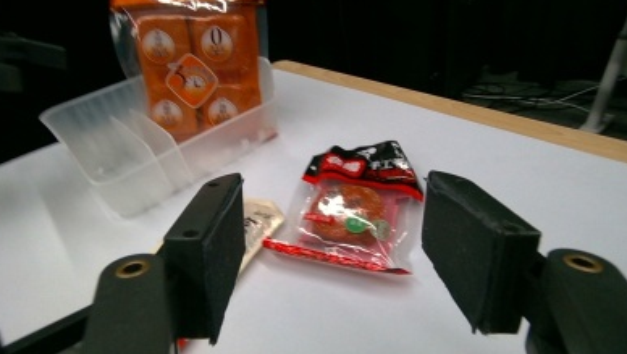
[request] whether the small red-and-black packet at pixel column 354, row 210 is farther from the viewer than the tall orange snack bag at pixel column 193, row 52
Reply YES or NO.
[reply] NO
[request] depth of the beige sauce pouch at pixel column 257, row 222
Report lengths in cm. Just the number.
[reply] 30.2
[request] Work out whether pixel column 99, row 136 or pixel column 312, row 212 is the more distant one.
[reply] pixel column 99, row 136
[request] Quick check: how far is pixel column 416, row 41 from the tall orange snack bag at pixel column 193, row 52, in cm? Just the number.
[reply] 140.9
[request] Please compute the straight-line distance between the small red-and-black packet at pixel column 354, row 210 and the beige sauce pouch at pixel column 257, row 222. Report lengths in cm. Just the number.
[reply] 8.4
[request] does pixel column 416, row 41 exceed 90 cm in distance from the camera
Reply YES or NO.
[reply] YES
[request] i need the depth for pixel column 44, row 299
Report lengths in cm. Just the number.
[reply] 28.2
